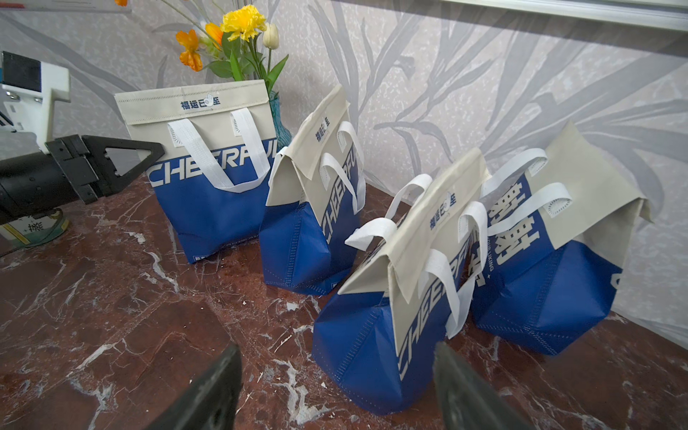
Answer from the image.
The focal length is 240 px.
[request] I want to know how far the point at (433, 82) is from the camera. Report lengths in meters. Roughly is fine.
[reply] 0.49 m, roughly.
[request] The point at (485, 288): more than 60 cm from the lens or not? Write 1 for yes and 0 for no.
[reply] 0
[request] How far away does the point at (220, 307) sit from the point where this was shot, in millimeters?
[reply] Depth: 393 mm.
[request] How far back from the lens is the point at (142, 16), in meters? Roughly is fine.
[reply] 0.54 m, roughly.
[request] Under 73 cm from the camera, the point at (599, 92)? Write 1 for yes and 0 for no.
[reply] 1
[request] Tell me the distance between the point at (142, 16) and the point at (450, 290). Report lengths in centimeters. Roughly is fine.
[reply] About 79 cm.
